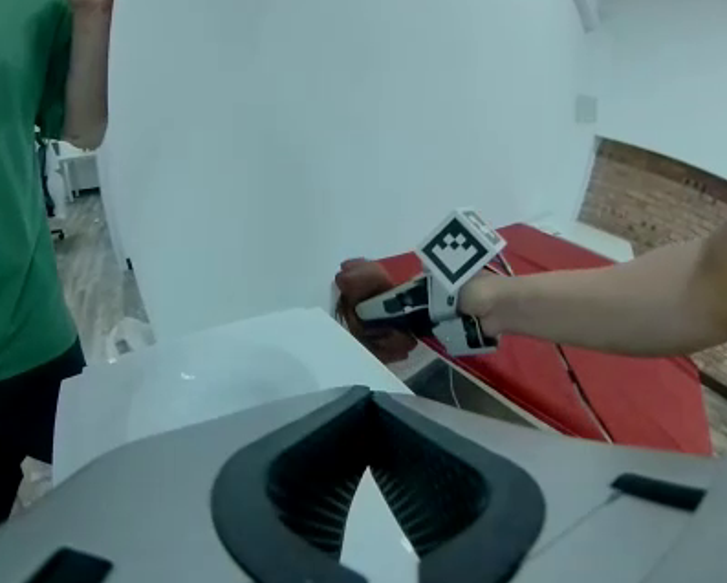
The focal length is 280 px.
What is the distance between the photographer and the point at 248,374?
0.246 m

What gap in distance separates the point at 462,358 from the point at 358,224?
368mm

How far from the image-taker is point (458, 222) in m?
0.278

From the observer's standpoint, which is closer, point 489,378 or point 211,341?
point 211,341

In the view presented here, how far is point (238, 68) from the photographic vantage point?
12.55 inches

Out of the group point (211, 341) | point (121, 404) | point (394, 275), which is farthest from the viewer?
point (394, 275)

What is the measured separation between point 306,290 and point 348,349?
1.052 feet

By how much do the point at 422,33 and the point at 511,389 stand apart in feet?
2.495

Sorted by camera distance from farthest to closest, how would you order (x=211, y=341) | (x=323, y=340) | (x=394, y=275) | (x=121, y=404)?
1. (x=394, y=275)
2. (x=323, y=340)
3. (x=211, y=341)
4. (x=121, y=404)

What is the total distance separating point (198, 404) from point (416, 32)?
2.517ft

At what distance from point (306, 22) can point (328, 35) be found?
4.8 centimetres

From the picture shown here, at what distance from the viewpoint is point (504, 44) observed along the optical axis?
2.183ft

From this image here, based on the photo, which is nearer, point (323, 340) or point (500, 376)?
point (323, 340)

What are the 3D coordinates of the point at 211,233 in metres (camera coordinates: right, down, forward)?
(-0.252, -0.093, 0.420)

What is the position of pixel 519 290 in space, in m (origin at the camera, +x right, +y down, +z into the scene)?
(0.170, 0.001, 0.280)

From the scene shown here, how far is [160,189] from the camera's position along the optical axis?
33.5 centimetres

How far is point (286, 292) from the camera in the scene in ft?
1.907

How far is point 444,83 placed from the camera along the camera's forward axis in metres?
0.589

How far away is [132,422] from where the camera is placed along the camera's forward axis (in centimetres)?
18.4

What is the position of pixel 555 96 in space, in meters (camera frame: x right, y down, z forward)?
(1.010, -1.005, 1.072)

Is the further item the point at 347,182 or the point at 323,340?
the point at 347,182

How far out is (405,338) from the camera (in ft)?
1.295

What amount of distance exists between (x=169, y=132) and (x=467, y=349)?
0.494 metres
